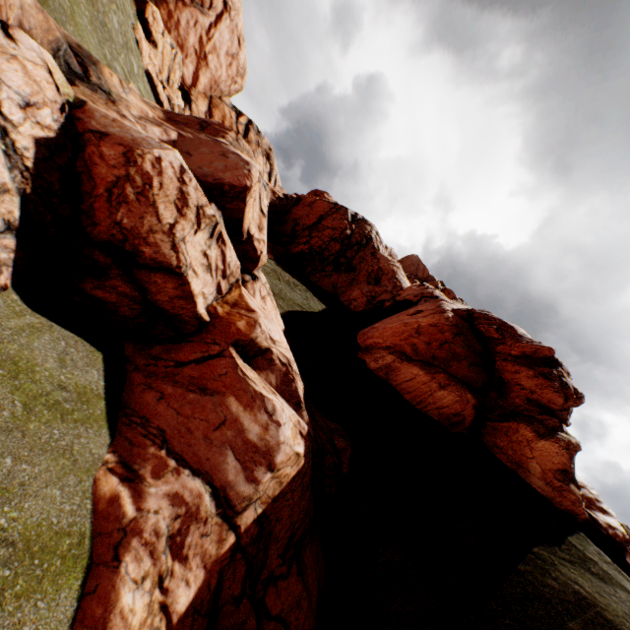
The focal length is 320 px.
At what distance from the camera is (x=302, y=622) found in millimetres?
8273

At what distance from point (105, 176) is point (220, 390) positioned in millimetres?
6530

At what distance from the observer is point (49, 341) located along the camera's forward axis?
24.5 feet

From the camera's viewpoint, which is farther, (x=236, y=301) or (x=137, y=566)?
(x=236, y=301)

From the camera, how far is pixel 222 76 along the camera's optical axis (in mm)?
50188

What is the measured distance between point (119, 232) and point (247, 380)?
5478 millimetres

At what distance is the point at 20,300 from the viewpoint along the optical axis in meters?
7.25

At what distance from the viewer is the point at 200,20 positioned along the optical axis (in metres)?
42.5

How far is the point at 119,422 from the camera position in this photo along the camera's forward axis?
7.87 meters

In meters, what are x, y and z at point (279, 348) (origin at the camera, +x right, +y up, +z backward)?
(-1.39, -1.31, -12.15)

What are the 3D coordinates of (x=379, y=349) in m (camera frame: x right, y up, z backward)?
(4.25, -2.31, -20.78)

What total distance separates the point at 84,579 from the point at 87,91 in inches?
537

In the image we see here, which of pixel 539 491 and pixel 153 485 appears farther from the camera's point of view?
pixel 539 491

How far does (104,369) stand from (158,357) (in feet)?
4.71

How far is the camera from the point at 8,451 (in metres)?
5.57

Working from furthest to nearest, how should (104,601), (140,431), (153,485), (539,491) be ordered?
(539,491), (140,431), (153,485), (104,601)

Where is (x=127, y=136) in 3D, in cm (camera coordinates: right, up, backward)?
(-532, 507, -894)

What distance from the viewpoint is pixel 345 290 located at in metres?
33.7

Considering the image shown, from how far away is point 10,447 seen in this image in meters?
5.62

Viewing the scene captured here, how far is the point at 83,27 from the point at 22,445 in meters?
19.0

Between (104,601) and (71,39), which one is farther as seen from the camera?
(71,39)

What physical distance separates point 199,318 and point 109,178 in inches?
178

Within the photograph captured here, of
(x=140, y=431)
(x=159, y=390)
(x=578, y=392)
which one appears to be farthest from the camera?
(x=578, y=392)
